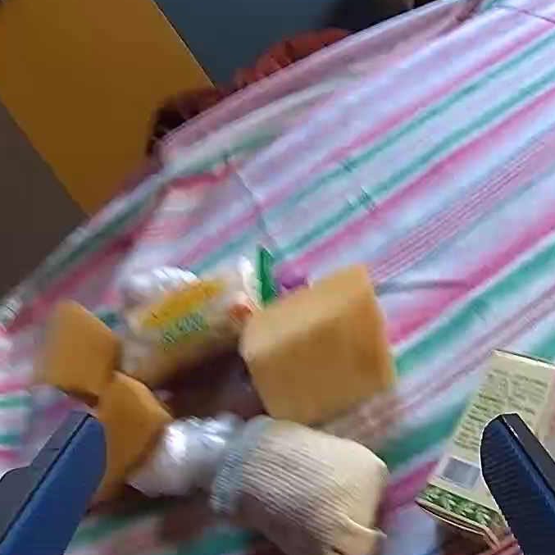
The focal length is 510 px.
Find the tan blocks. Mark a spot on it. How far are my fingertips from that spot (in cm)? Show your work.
Where the fingertips would meet: pixel (296, 412), depth ≈ 12.9 cm
Tan blocks: pixel (320, 357), depth ≈ 22.5 cm
Forward = object depth − fingertip depth = 22.5 − 12.9 = 9.6 cm
Right of the fingertips ≈ 1.2 cm
Down from the fingertips ≈ 0.1 cm
Total distance = √(forward² + right² + down²) = √(9.6² + 1.2² + 0.1²) = 9.7 cm
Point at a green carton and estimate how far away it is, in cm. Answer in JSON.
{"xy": [498, 393], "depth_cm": 18.0}
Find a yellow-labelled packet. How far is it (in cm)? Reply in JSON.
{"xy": [181, 320], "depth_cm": 27.7}
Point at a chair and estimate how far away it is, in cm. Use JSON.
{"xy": [165, 5], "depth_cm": 84.4}
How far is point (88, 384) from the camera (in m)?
0.287
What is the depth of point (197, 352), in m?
0.271
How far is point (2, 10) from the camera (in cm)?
81.1
